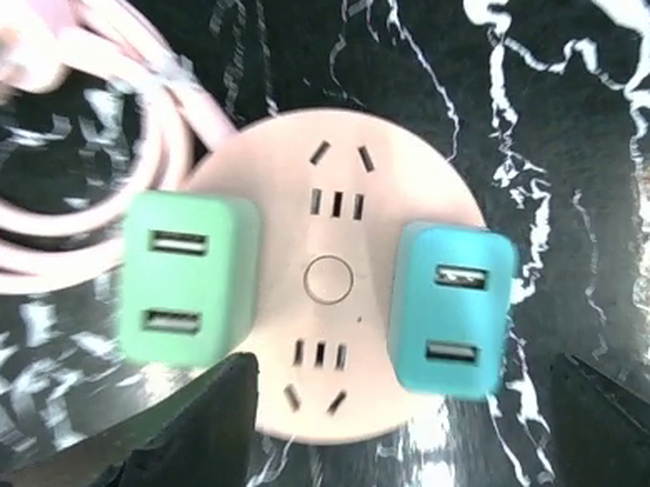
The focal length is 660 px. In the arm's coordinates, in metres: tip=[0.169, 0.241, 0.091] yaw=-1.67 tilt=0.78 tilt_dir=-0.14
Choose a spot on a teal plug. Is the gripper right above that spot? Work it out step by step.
Teal plug: pixel (454, 281)
Spot straight below the gripper: (400, 355)
Error right in the picture ~ 0.014 m
Error up in the picture ~ 0.019 m
Picture right, in the arm's axes = (cos(yaw), sin(yaw)) = (cos(-1.67), sin(-1.67)) = (-0.099, -0.995)
Picture up, in the arm's axes = (-sin(yaw), cos(yaw)) = (0.995, -0.099)
Move = error right * picture right + error up * picture up = 0.014 * (-0.099, -0.995) + 0.019 * (0.995, -0.099) = (0.018, -0.016) m
Goal = tip + move = (0.169, 0.241) + (0.018, -0.016) = (0.187, 0.225) m
Distance to move = sqrt(0.018**2 + (-0.016)**2) = 0.024 m
Lined up (within 0.02 m)? 0.024 >= 0.02, so no
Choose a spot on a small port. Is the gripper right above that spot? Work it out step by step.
Small port: pixel (439, 351)
Spot straight below the gripper: (400, 355)
Error right in the picture ~ 0.010 m
Error up in the picture ~ 0.001 m
Picture right, in the arm's axes = (cos(yaw), sin(yaw)) = (cos(-1.67), sin(-1.67)) = (-0.099, -0.995)
Picture up, in the arm's axes = (-sin(yaw), cos(yaw)) = (0.995, -0.099)
Move = error right * picture right + error up * picture up = 0.010 * (-0.099, -0.995) + 0.001 * (0.995, -0.099) = (0.000, -0.010) m
Goal = tip + move = (0.169, 0.241) + (0.000, -0.010) = (0.169, 0.231) m
Distance to move = sqrt(0.000**2 + (-0.010)**2) = 0.010 m
Lined up (within 0.02 m)? 0.010 < 0.02, so yes
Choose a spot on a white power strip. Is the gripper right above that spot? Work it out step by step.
White power strip: pixel (334, 179)
Spot straight below the gripper: (400, 355)
Error right in the picture ~ -0.019 m
Error up in the picture ~ 0.047 m
Picture right, in the arm's axes = (cos(yaw), sin(yaw)) = (cos(-1.67), sin(-1.67)) = (-0.099, -0.995)
Picture up, in the arm's axes = (-sin(yaw), cos(yaw)) = (0.995, -0.099)
Move = error right * picture right + error up * picture up = -0.019 * (-0.099, -0.995) + 0.047 * (0.995, -0.099) = (0.049, 0.014) m
Goal = tip + move = (0.169, 0.241) + (0.049, 0.014) = (0.218, 0.255) m
Distance to move = sqrt(0.049**2 + 0.014**2) = 0.051 m
Lined up (within 0.02 m)? 0.051 >= 0.02, so no
